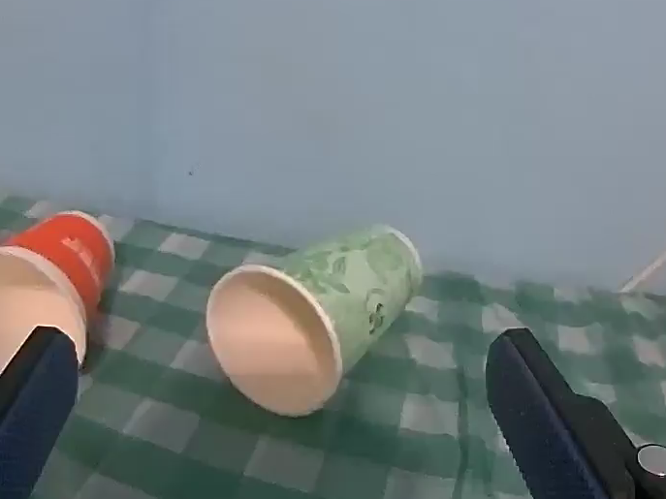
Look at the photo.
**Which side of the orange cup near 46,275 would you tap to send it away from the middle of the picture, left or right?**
right

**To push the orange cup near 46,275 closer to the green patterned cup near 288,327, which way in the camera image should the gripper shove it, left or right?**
right

